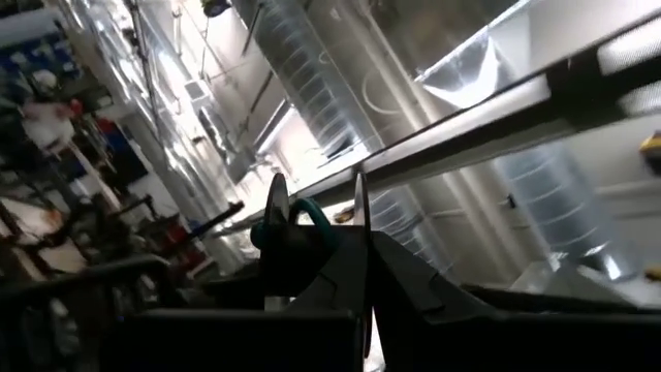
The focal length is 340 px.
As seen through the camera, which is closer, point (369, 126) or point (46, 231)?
point (46, 231)

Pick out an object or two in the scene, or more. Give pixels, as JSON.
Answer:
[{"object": "coil", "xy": [301, 223]}]

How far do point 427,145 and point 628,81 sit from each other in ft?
2.367

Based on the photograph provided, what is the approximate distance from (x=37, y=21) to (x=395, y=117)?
3.026m

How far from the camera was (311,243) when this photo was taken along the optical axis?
0.116 metres

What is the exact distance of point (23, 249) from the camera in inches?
66.39

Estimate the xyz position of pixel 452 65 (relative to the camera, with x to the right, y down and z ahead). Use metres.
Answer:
(0.519, -0.531, 1.437)

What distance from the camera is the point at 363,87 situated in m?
2.607

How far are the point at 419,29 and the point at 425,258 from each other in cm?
190.0

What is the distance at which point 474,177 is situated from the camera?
2.270 m

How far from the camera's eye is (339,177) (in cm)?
231.8

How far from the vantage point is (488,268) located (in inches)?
104.92

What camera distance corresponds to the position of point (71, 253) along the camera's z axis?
83.55 inches

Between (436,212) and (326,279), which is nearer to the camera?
(326,279)

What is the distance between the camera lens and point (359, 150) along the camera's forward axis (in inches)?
106.27

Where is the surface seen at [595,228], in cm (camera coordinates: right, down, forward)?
(111.7, 17.0, 140.5)

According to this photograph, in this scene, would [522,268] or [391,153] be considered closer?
[391,153]

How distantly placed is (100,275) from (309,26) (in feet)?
9.129
